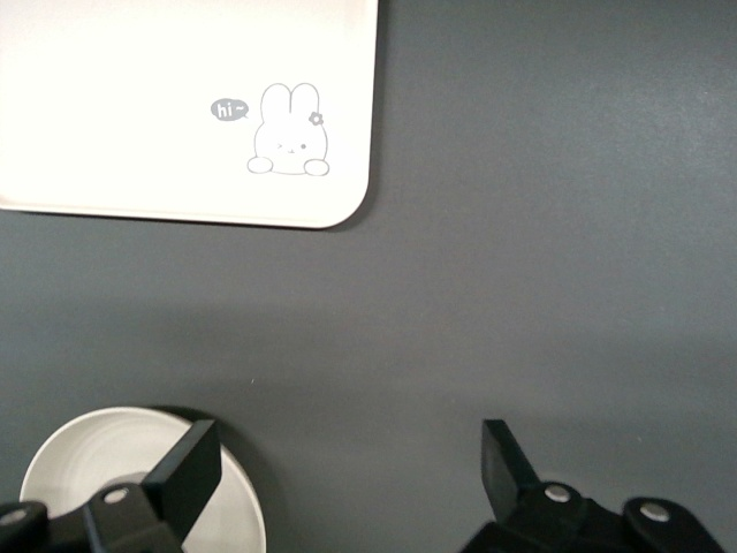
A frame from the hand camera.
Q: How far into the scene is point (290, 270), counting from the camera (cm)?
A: 32.6cm
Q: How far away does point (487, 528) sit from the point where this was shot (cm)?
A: 8.6cm
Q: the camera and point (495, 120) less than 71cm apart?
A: yep
